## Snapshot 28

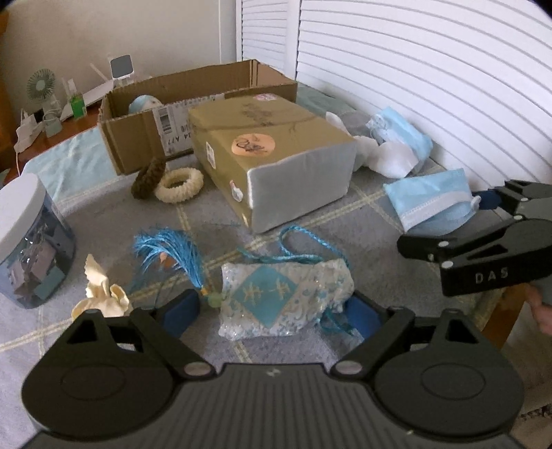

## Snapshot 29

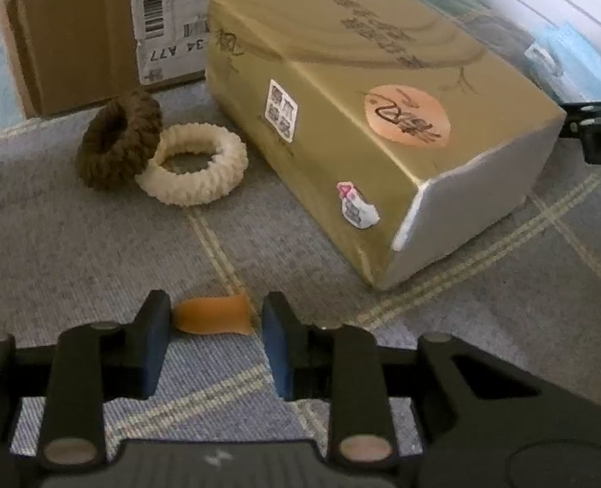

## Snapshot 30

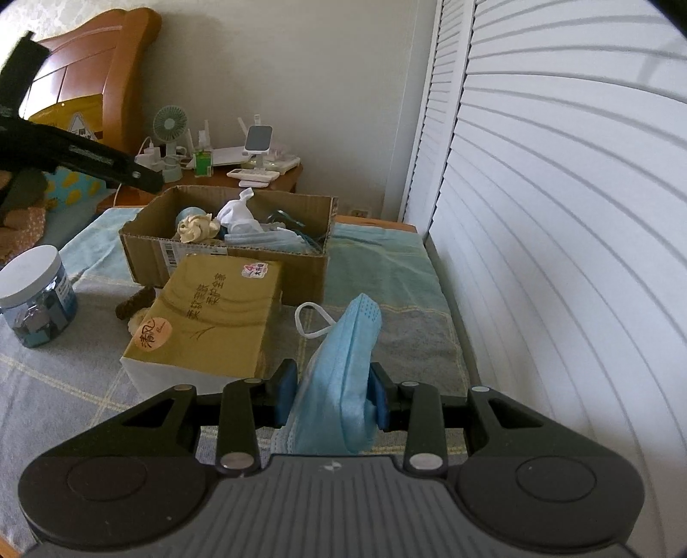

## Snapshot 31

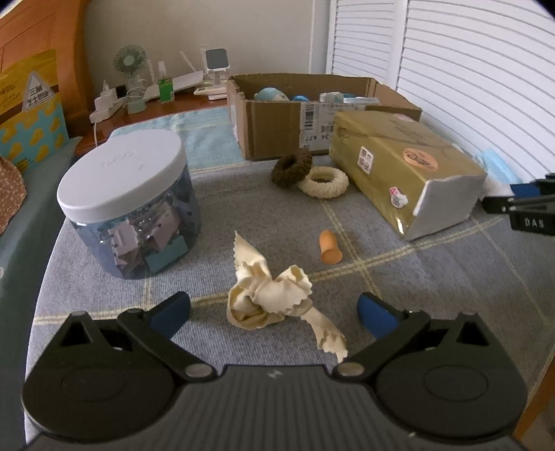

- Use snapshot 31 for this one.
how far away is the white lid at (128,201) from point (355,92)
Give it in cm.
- 37.3 cm
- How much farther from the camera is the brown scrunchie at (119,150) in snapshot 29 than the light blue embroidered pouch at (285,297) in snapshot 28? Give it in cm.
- 3.9 cm
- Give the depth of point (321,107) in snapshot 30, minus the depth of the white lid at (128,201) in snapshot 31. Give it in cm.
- 71.0 cm
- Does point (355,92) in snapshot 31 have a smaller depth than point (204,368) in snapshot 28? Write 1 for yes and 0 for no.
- 0
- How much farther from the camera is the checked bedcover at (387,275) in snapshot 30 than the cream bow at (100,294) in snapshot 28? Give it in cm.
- 24.1 cm
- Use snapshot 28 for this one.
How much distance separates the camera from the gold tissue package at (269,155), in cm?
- 15.7 cm
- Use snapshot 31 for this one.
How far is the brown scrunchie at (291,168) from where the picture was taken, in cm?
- 21.4 cm
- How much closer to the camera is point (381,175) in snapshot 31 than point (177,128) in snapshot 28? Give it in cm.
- 4.5 cm
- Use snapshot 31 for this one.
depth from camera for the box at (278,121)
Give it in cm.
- 23.8 cm
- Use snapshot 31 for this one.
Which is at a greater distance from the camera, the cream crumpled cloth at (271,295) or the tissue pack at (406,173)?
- the tissue pack
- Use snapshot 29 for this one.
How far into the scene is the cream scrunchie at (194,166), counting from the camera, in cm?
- 20.5 cm
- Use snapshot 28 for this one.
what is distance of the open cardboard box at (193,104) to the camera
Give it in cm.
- 22.5 cm
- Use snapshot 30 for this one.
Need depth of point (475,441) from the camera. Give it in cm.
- 6.9 cm
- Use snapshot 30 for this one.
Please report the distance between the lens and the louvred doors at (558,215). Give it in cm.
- 18.0 cm
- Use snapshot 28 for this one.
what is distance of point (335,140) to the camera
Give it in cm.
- 17.6 cm
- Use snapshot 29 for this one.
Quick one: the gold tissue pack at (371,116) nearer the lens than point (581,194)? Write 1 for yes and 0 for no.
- 1
